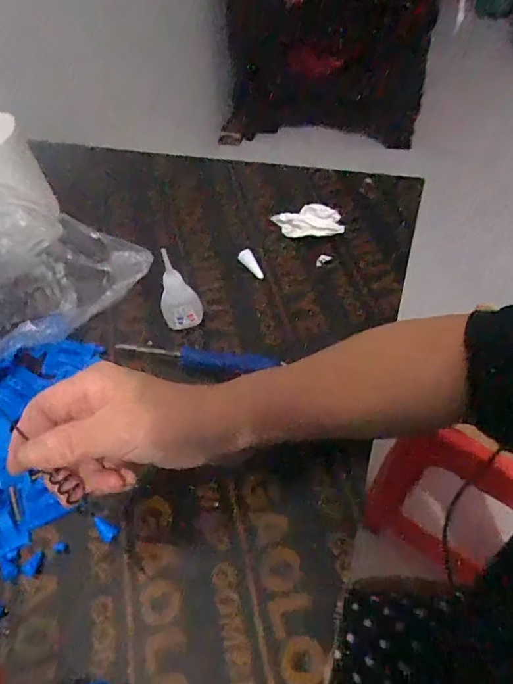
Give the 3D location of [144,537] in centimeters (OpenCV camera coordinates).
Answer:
(-8.0, 13.9, 34.7)

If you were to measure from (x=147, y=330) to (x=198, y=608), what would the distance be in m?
0.24

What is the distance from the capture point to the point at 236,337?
46.2cm

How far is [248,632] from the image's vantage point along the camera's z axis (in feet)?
1.01

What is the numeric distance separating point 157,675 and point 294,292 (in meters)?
0.33

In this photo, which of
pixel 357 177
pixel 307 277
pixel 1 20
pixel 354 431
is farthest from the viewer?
pixel 1 20

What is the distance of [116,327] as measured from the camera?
1.539 feet

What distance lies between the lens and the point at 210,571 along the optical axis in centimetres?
32.9

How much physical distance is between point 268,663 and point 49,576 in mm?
159

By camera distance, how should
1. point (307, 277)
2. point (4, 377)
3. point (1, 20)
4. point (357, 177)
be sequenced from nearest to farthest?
point (4, 377), point (307, 277), point (357, 177), point (1, 20)

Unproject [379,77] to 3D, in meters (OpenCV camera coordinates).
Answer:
(0.102, -0.218, 0.402)

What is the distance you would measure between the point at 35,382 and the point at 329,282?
288mm

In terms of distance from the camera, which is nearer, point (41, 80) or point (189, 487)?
point (189, 487)

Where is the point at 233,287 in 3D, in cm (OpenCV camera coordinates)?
(-2.3, -5.4, 48.7)

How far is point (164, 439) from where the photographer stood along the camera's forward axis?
29.2 cm

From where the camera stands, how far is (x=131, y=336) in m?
0.47

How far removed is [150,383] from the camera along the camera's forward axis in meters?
0.30

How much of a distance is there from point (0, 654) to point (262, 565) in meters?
0.17

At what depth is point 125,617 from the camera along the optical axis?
0.32 meters

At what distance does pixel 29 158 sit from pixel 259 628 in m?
0.51

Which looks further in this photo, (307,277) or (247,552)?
(307,277)

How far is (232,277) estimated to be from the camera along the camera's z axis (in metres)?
0.49

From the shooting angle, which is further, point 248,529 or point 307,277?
point 307,277
